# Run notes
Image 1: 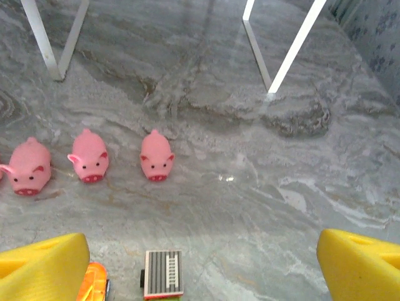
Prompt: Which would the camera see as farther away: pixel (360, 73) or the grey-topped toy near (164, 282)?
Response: pixel (360, 73)

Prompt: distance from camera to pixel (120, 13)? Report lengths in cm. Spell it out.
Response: forty centimetres

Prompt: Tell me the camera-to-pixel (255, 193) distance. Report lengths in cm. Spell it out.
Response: twenty-five centimetres

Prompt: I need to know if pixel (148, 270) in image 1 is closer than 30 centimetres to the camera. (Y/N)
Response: Y

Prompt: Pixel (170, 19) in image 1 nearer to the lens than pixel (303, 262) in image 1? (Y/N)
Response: N

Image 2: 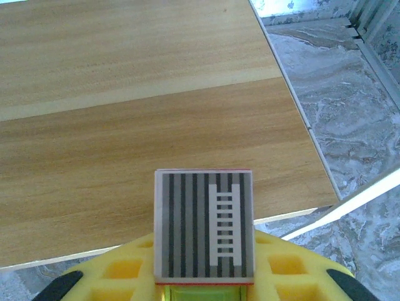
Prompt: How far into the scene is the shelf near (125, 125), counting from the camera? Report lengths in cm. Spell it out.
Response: thirteen centimetres

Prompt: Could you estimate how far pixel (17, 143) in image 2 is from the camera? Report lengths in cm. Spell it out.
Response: thirteen centimetres

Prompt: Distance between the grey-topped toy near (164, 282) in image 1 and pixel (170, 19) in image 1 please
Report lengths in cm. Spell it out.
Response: forty-one centimetres

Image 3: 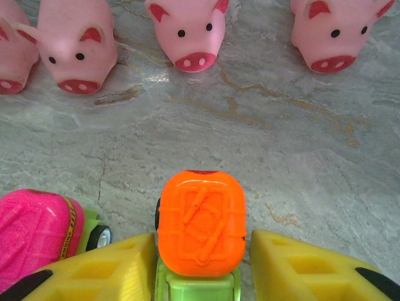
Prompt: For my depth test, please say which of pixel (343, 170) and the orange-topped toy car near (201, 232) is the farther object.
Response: pixel (343, 170)

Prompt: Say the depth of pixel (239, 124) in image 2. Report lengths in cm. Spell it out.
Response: thirteen centimetres

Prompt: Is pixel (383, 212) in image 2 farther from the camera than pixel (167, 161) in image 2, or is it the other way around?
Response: pixel (383, 212) in image 2

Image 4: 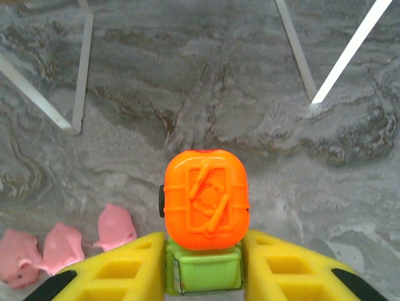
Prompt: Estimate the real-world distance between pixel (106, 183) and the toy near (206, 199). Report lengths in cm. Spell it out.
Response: twenty-one centimetres

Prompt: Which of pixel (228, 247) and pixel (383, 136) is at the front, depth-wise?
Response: pixel (228, 247)

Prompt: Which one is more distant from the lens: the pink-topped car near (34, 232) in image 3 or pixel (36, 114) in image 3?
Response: pixel (36, 114) in image 3

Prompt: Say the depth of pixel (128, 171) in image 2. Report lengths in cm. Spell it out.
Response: twelve centimetres

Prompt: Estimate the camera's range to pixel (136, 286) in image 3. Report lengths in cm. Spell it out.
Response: seven centimetres

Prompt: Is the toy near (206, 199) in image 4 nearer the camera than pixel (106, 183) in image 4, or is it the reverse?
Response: the toy near (206, 199) in image 4

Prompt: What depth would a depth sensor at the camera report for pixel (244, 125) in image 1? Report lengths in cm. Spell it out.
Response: thirty-one centimetres

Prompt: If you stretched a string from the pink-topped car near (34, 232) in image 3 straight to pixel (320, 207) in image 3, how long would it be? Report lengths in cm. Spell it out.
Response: ten centimetres

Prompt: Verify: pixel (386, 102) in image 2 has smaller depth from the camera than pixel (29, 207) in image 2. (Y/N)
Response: N

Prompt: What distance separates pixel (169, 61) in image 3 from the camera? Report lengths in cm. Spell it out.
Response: twelve centimetres

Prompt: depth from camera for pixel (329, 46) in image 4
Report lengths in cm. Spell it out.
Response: thirty-two centimetres

